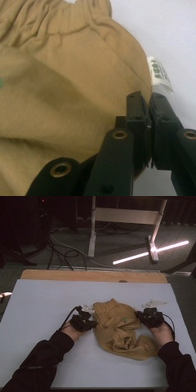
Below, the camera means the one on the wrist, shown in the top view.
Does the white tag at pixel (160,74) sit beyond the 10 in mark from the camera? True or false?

False

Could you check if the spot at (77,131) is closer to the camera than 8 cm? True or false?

False

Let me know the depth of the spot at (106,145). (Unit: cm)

6.6 cm

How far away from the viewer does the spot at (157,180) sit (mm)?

124 mm

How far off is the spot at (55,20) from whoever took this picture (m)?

0.218 m

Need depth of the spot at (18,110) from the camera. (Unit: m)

0.128 m

